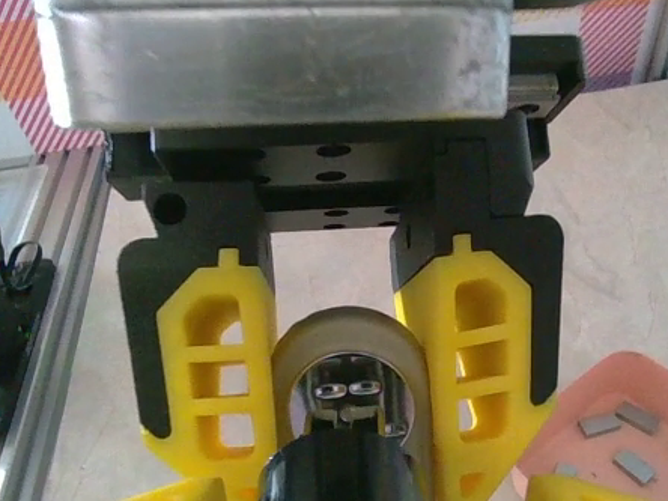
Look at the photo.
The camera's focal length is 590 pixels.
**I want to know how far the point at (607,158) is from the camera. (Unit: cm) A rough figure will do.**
63

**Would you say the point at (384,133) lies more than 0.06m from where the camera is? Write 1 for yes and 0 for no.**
1

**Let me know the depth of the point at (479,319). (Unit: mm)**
122

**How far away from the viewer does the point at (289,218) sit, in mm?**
153

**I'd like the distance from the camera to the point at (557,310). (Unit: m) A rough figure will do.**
0.11

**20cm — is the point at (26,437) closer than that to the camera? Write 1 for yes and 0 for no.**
0

